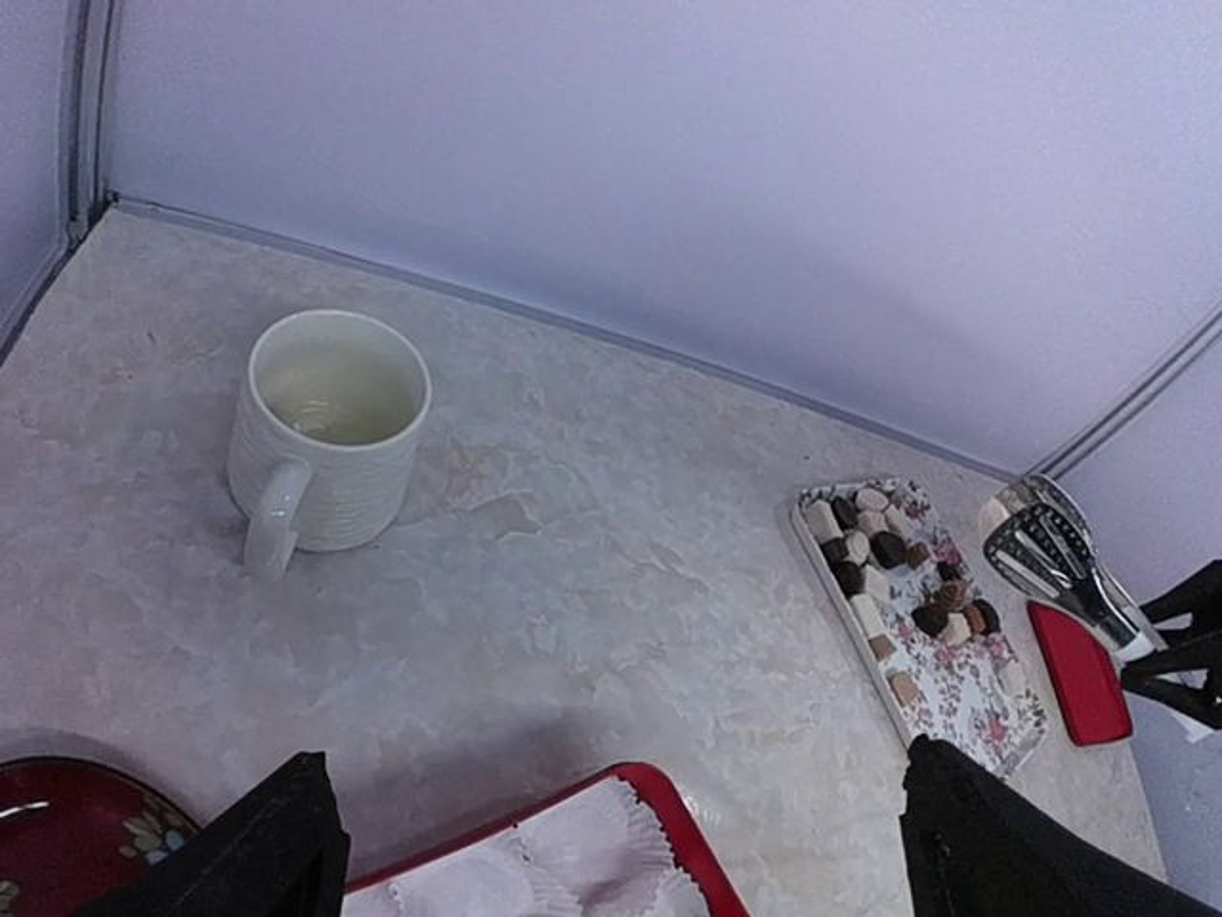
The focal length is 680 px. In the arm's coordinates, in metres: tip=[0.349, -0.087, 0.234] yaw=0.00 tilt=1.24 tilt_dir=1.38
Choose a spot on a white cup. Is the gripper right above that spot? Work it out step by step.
White cup: at (337, 390)
Where the gripper would land: (397, 880)
Gap right in the image ≈ -0.073 m
Gap up in the image ≈ 0.236 m
Image right, in the arm's axes = (cos(yaw), sin(yaw)) = (cos(0.00), sin(0.00)) = (1.000, 0.000)
Image up, in the arm's axes = (-sin(yaw), cos(yaw)) = (0.000, 1.000)
Move = gap right × image right + gap up × image up = -0.073 × (1.000, 0.000) + 0.236 × (0.000, 1.000) = (-0.073, 0.236) m
New position = tip + move = (0.349, -0.087) + (-0.073, 0.236) = (0.276, 0.149) m
Distance to move = √((-0.073)² + 0.236²) = 0.247 m
Lined up (within 0.02 m)? 0.247 ≥ 0.02, so no
